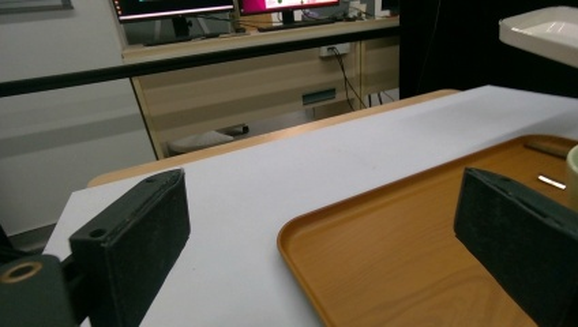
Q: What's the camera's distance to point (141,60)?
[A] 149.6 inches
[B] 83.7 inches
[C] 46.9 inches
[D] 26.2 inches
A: C
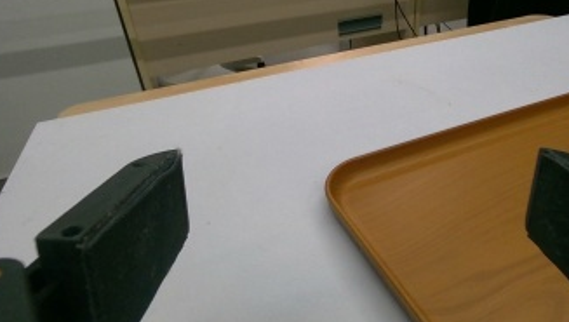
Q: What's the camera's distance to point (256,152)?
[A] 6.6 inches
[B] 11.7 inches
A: B
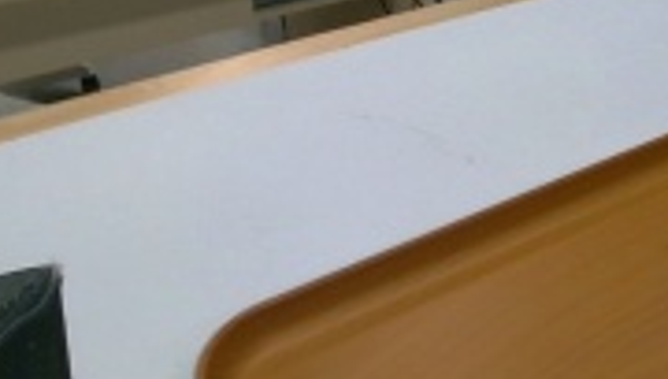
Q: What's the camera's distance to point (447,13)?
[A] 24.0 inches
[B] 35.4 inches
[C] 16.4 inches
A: A
